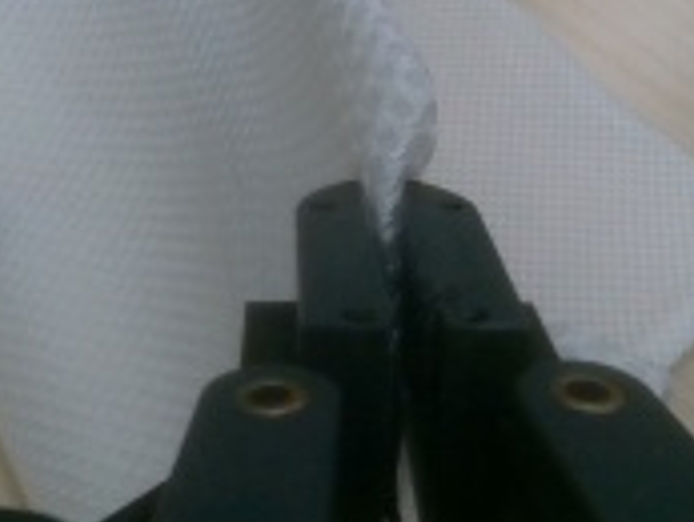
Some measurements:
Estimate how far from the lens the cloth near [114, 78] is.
22.7 cm
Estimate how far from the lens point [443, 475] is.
8.1 cm
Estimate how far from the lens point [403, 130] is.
12.1 cm
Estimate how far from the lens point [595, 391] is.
7.4 cm
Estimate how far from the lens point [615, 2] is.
31.5 cm
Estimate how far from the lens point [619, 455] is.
6.5 cm
